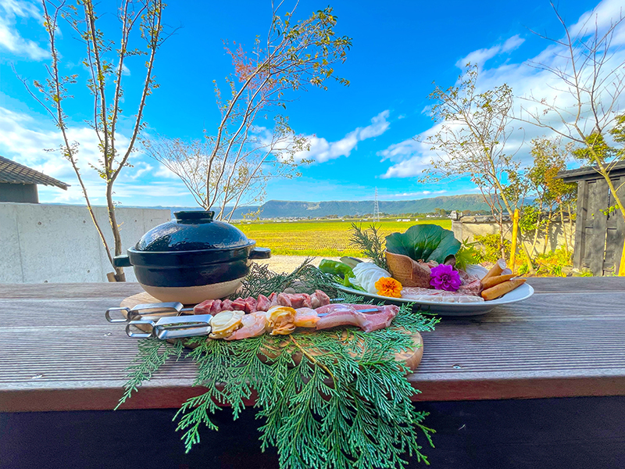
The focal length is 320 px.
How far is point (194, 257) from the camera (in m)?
0.525
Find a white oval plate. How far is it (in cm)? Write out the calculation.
Position in the image: (454, 306)
Endpoints: (337, 288), (529, 297)
Size in pixels = sqrt((529 - 337)^2 + (297 - 288)^2) = 192 px
Actual size ≈ 35.0 cm
Distance = focal length * actual size / size in pixels = 320 * 35.0 / 192 = 58.3 cm
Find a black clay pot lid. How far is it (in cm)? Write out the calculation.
Position in the image: (192, 234)
Endpoints: (139, 240), (253, 241)
Size in pixels = sqrt((253 - 139)^2 + (241 - 240)^2) = 114 px
Actual size ≈ 20.0 cm
Distance = focal length * actual size / size in pixels = 320 * 20.0 / 114 = 56.1 cm
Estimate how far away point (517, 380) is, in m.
0.419
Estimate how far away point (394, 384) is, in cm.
39.7
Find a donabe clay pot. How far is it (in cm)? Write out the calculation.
Position in the image: (192, 258)
Endpoints: (116, 266), (270, 252)
Size in pixels = sqrt((270 - 116)^2 + (266 - 252)^2) = 155 px
Actual size ≈ 26.8 cm
Distance = focal length * actual size / size in pixels = 320 * 26.8 / 155 = 55.3 cm
